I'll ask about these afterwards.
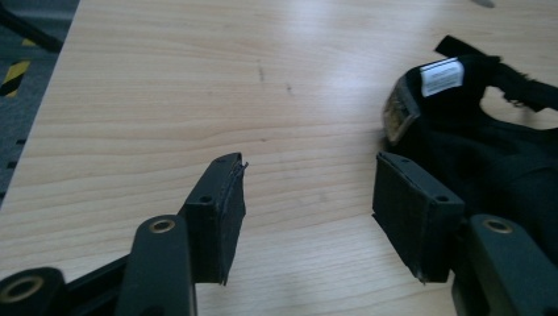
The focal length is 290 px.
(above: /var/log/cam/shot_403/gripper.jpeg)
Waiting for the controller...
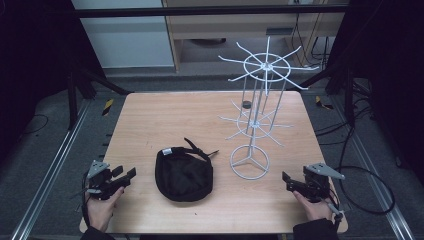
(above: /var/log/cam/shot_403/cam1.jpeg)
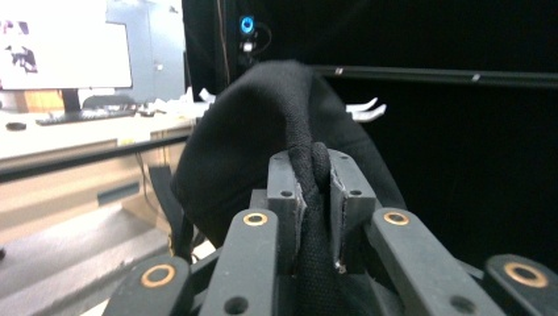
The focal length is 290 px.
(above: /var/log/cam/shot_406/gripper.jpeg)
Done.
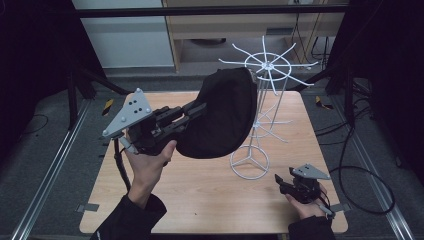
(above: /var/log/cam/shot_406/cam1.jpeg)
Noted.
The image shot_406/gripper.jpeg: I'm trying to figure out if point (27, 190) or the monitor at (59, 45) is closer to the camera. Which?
point (27, 190)
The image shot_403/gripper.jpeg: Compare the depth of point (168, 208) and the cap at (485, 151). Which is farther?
the cap at (485, 151)
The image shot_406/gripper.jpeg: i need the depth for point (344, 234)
8.6 cm
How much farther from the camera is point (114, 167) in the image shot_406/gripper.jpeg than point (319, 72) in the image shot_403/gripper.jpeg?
112.4 cm
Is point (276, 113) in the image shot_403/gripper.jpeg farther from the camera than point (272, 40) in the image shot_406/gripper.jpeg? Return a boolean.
false
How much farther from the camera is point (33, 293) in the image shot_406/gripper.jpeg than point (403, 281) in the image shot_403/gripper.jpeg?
106.0 cm
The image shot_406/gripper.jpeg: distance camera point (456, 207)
109.1 cm
